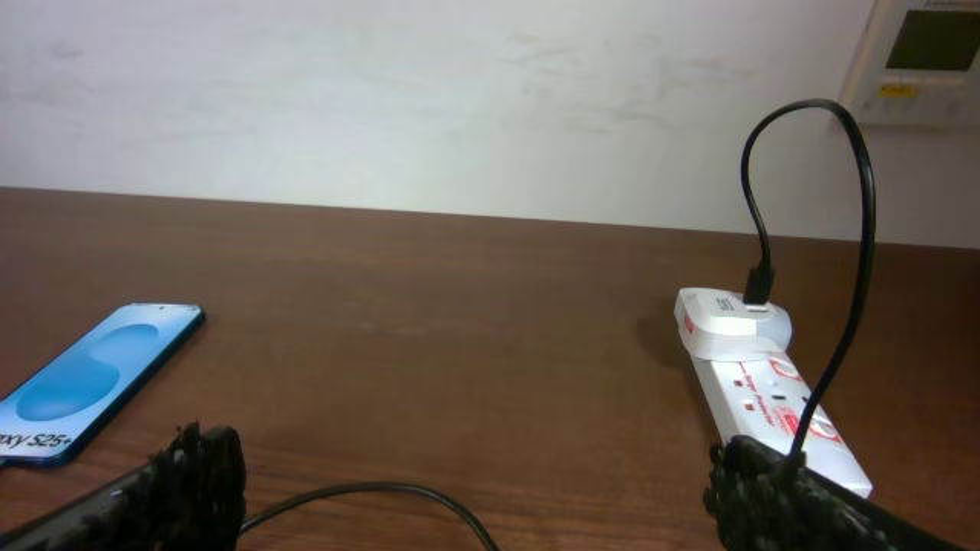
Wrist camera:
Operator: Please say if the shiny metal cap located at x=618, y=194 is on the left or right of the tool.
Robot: Not in this picture.
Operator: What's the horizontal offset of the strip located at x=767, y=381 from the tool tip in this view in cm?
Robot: Right 18.7 centimetres.
